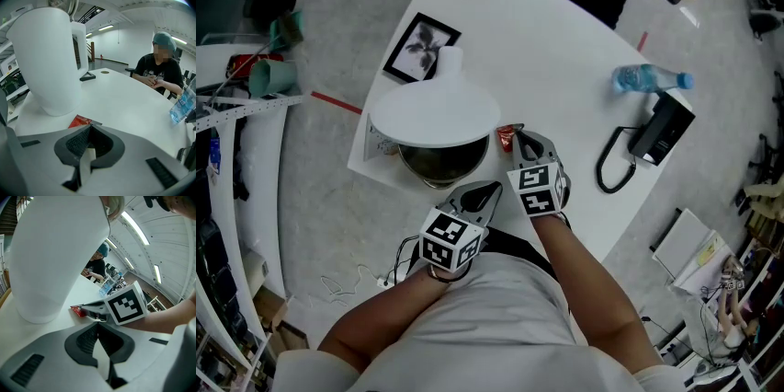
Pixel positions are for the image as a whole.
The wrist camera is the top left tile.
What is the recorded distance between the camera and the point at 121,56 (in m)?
3.04

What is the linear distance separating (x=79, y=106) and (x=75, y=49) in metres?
4.92

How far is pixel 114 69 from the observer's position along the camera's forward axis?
2.74 m

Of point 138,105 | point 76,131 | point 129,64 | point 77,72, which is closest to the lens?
point 76,131

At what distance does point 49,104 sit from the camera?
106mm

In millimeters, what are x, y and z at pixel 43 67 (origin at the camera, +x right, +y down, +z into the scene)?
(-91, -51, 66)

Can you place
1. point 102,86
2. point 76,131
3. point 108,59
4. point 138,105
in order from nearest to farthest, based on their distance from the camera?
point 76,131, point 138,105, point 102,86, point 108,59

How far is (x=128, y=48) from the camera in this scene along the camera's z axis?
2413 mm

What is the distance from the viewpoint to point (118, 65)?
3.28 metres

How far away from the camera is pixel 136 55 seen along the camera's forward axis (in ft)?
7.67

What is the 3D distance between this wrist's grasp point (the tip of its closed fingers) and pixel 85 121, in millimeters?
17

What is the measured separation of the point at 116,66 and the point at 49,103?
3748mm

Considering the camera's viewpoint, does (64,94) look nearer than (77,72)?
Yes

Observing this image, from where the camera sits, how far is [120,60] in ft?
10.59

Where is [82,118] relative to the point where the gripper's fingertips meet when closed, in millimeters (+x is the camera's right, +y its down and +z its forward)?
(-16, -4, 16)

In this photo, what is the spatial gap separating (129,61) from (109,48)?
1.70 metres

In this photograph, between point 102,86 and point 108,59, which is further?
point 108,59

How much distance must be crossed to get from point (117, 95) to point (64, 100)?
17.1 cm

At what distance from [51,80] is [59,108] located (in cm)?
7.2

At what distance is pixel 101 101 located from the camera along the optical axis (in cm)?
18.2

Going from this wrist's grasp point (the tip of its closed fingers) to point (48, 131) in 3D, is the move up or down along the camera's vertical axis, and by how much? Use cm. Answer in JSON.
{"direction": "down", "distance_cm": 3.2}

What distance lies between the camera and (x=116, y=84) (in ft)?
0.86

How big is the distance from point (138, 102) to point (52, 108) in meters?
0.26

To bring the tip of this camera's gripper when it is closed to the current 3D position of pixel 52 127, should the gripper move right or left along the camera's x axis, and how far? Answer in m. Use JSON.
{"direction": "left", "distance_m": 0.094}

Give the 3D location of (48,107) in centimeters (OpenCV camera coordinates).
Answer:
(-11.9, 2.5, 11.1)

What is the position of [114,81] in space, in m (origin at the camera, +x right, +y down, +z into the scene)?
(0.086, -0.084, 0.285)

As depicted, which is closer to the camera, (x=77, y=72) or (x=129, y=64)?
(x=77, y=72)
